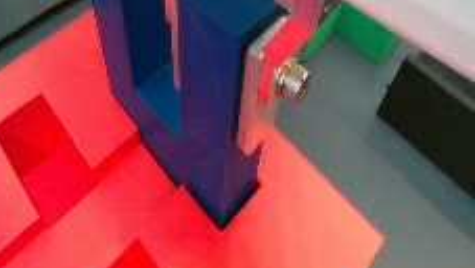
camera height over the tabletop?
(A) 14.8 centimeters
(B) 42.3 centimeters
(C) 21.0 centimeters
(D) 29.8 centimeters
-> C
